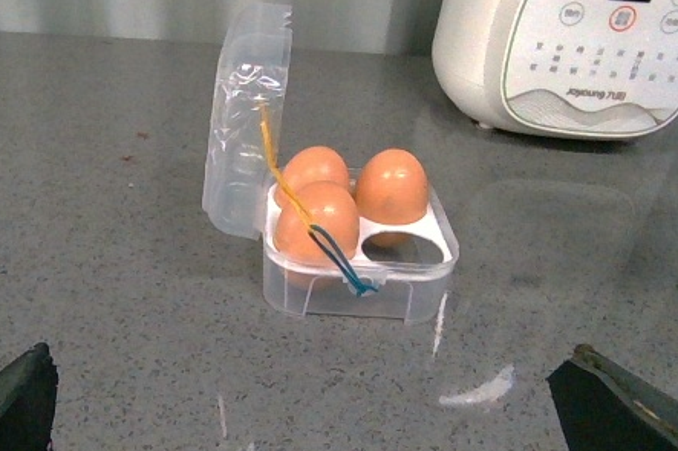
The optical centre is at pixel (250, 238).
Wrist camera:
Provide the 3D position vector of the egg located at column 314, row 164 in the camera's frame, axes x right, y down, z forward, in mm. (36, -42, 342)
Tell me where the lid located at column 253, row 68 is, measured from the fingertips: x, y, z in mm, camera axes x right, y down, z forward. (-7, -94, 158)
